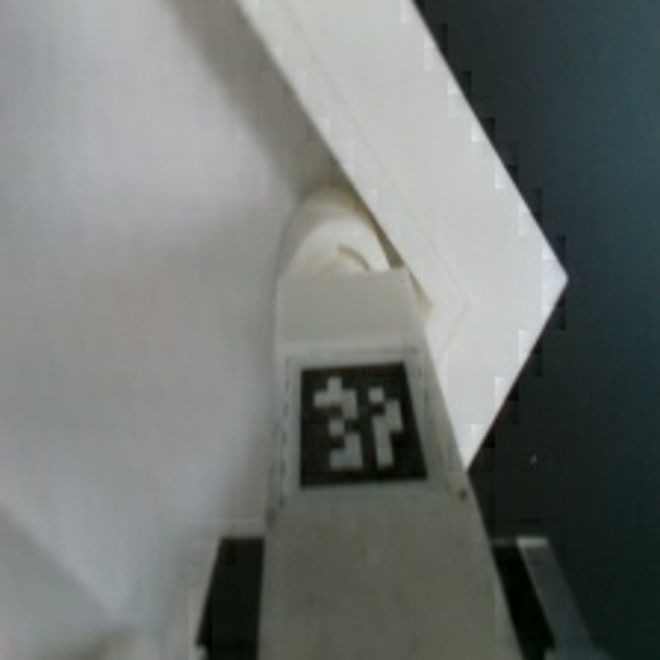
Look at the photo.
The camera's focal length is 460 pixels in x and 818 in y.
Q: how far away is pixel [163, 57] from the camera in this shot
A: I'd estimate 0.136 m.
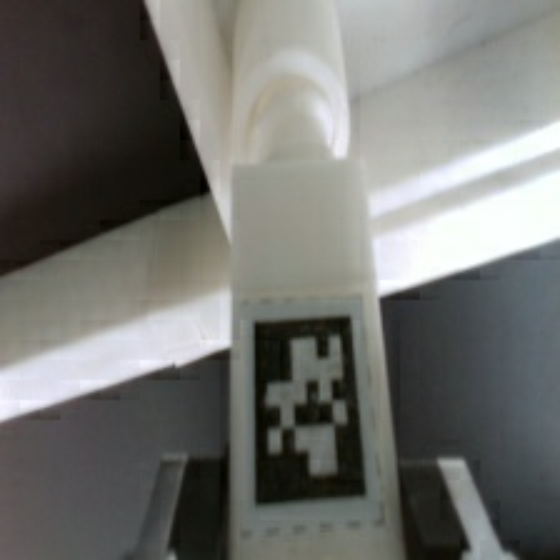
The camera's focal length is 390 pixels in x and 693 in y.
Q: how far away is pixel [141, 271] from the camera in this shot
A: I'd estimate 0.151 m.
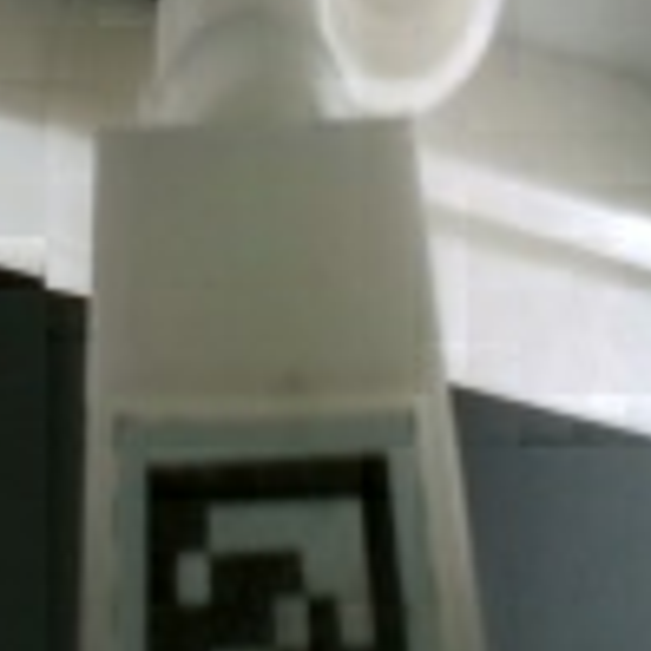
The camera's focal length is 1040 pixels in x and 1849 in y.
Q: how far away is pixel [62, 627] from the camera in this shot
A: I'd estimate 0.280 m.
